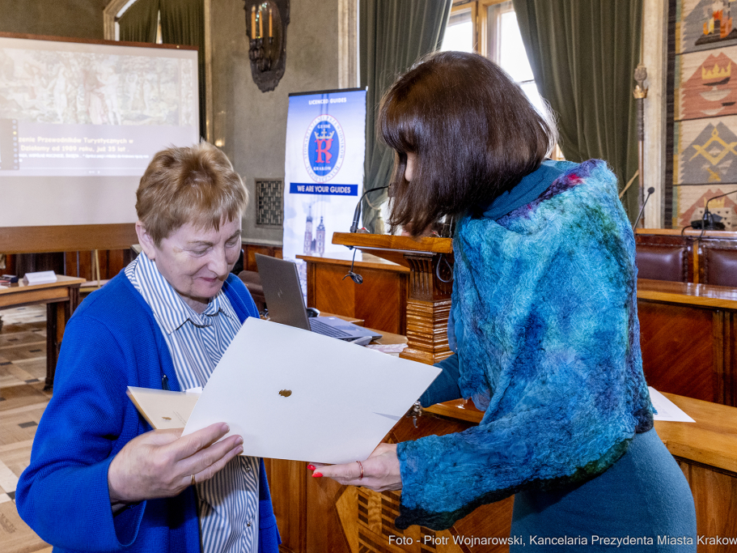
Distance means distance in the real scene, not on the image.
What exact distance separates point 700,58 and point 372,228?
294 cm

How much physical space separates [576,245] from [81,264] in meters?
10.2

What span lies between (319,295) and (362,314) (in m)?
0.39

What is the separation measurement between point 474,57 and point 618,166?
12.4ft

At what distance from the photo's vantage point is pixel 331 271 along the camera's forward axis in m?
4.35

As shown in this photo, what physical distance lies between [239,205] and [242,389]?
1.66 ft

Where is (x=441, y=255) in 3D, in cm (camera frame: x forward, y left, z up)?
(186, -22, 6)

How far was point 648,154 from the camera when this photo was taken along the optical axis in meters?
4.32

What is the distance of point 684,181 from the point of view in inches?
167

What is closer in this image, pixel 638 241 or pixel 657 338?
pixel 657 338

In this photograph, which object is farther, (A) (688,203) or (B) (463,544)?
(A) (688,203)

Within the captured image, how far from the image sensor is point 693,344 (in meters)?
2.63

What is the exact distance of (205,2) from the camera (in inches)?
325

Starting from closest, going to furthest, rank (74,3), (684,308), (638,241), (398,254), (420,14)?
(398,254) < (684,308) < (638,241) < (420,14) < (74,3)

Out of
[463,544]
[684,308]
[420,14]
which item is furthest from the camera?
[420,14]

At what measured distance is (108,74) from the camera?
653cm

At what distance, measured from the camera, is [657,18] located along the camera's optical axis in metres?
4.16

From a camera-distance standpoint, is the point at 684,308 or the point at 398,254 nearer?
the point at 398,254

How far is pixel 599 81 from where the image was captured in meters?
4.40

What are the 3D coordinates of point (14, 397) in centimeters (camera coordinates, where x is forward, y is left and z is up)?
(465, 278, -94)

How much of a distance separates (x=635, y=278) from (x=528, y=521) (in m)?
0.47

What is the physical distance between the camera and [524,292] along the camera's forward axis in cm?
86

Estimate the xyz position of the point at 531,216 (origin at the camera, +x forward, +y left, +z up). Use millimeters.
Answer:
(896, -240, 88)
